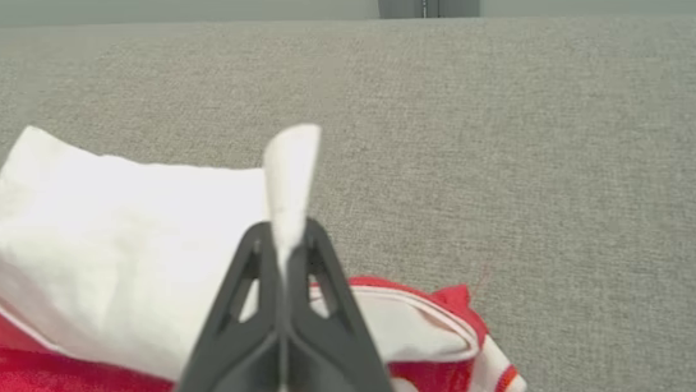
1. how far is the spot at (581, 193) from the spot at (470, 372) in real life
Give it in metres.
0.095
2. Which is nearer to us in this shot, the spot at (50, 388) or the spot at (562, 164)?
spot at (50, 388)
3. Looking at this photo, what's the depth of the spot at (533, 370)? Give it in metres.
0.216
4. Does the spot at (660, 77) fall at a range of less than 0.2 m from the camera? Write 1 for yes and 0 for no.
0
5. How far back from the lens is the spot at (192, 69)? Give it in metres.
0.364
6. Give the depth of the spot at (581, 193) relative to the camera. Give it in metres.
0.264
